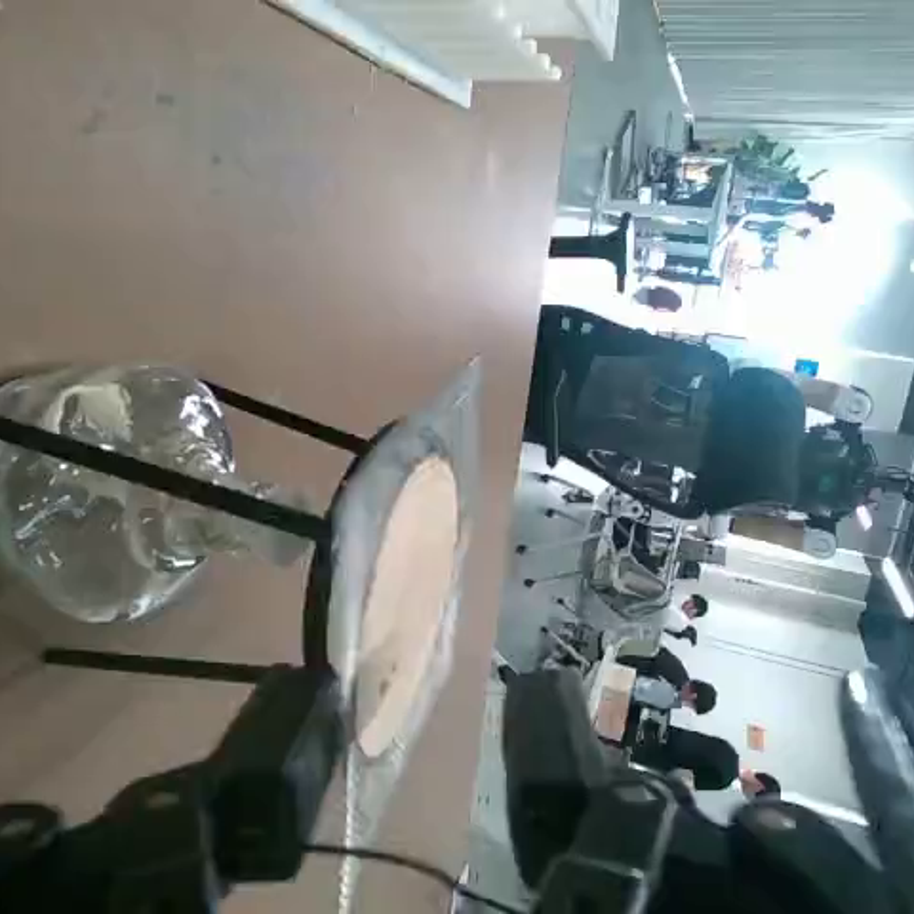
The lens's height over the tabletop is 8in.
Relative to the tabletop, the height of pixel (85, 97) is 0in.
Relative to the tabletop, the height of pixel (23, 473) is 1in.
